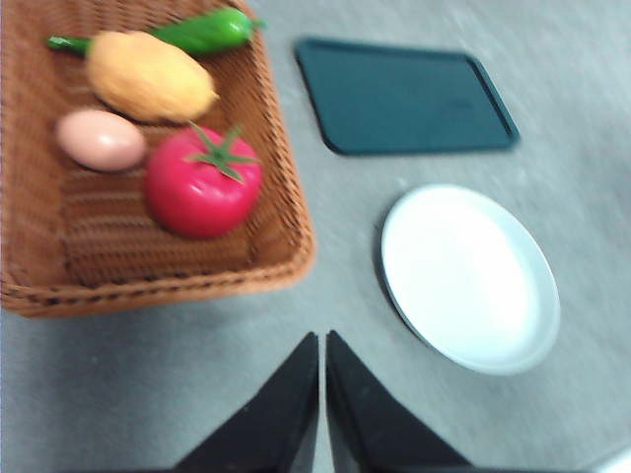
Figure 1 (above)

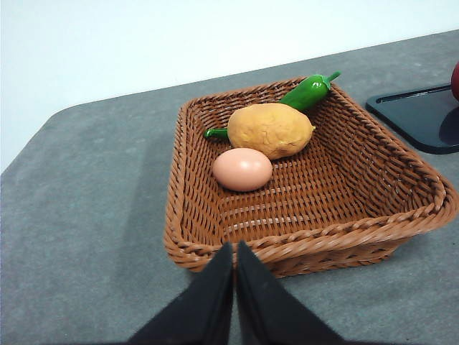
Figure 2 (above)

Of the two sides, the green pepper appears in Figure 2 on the right.
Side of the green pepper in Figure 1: left.
